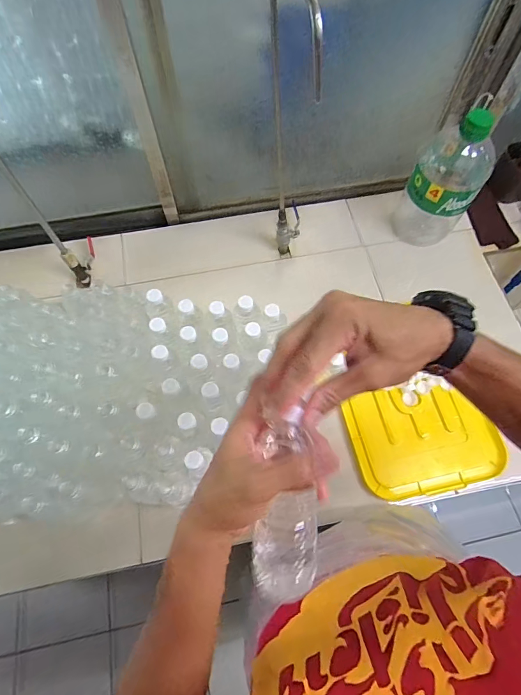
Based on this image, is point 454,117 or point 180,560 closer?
point 180,560

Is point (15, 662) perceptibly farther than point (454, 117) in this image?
Yes

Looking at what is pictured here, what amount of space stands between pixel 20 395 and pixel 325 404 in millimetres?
568

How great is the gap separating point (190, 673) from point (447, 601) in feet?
0.75

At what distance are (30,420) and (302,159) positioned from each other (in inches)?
31.12

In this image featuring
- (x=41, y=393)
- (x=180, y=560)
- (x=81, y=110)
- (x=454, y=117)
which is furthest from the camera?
(x=81, y=110)

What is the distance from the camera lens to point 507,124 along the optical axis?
36.83 inches

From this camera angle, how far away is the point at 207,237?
1052 millimetres

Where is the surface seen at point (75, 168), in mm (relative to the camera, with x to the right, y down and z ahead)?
(-501, -483, 1029)

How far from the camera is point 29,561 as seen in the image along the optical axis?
2.538 feet

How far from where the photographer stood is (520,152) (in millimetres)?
974

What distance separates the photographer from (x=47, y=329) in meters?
0.70

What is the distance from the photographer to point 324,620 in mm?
362

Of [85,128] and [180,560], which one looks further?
[85,128]

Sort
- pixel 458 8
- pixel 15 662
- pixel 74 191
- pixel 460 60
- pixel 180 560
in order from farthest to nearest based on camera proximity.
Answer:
1. pixel 15 662
2. pixel 74 191
3. pixel 460 60
4. pixel 458 8
5. pixel 180 560

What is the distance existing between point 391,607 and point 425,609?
2.8 centimetres

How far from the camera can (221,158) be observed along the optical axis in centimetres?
89.0

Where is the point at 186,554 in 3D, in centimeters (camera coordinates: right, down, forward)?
(-5.9, 16.5, 30.2)

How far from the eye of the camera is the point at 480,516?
158.8cm

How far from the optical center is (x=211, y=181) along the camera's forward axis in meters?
0.93

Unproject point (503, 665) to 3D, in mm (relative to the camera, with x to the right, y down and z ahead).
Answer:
(149, 195, 233)

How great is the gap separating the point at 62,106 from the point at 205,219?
1800 millimetres

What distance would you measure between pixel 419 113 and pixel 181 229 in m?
0.63
